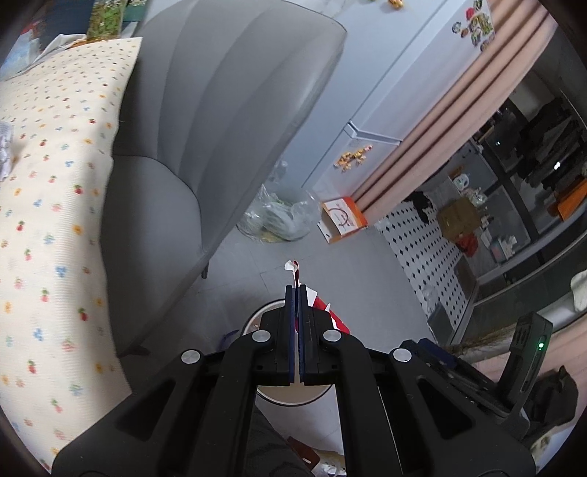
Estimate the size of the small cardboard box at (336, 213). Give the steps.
True size: about 21.5 cm
Edge pixels: (330, 200), (348, 235)
Size in the image = sqrt((348 - 330)^2 + (235 - 200)^2) = 39 px
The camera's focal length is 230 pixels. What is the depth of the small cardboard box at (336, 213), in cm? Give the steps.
Distance from the camera = focal length * true size / size in the image = 230 * 21.5 / 39 = 126.8 cm
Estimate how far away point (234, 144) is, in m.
0.337
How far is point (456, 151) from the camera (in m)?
0.837
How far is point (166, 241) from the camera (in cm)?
39.4
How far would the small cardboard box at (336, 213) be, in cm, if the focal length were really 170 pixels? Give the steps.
Distance from the camera = focal length * true size / size in the image = 170 * 21.5 / 39 = 93.7 cm
